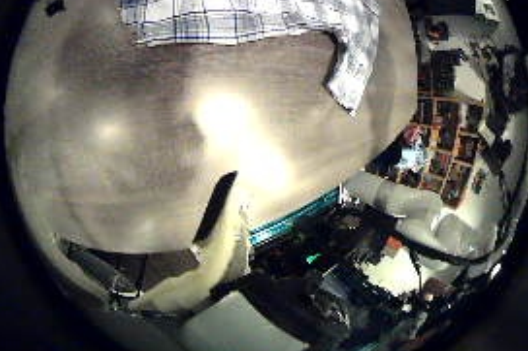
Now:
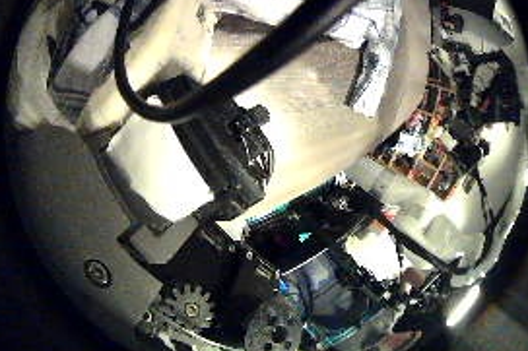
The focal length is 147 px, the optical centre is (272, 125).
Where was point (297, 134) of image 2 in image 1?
[291, 143]
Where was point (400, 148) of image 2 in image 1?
[404, 164]
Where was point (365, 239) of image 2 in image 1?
[381, 263]
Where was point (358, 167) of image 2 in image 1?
[360, 182]
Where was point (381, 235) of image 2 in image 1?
[397, 255]
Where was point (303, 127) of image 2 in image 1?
[295, 136]
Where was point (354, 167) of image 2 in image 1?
[355, 181]
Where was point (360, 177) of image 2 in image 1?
[361, 190]
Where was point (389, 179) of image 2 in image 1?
[390, 187]
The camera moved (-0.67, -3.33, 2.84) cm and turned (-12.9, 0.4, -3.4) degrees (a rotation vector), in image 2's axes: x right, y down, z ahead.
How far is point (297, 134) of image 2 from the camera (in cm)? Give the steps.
Match in image 1: (291, 143)
Lens distortion: small
Corrected for the turn = (291, 143) rotated by (12.9, -0.4, 3.4) degrees = (290, 111)
Parallax in y = 111 - 134 = -23 px
Pixels from centre = 111 - 125 = -14 px
Depth = (focal length * move down - pixels from centre * move ahead) / parallax = (147 * (-3.33) - (-14) * 2.84) / (-23) = (-489.51 - (-39.76)) / (-23) = -449.75 / (-23) = 19.6 cm
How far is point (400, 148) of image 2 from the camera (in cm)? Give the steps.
Match in image 1: (404, 164)
Lens distortion: too large to triangulate
Depth ~ 119.3 cm
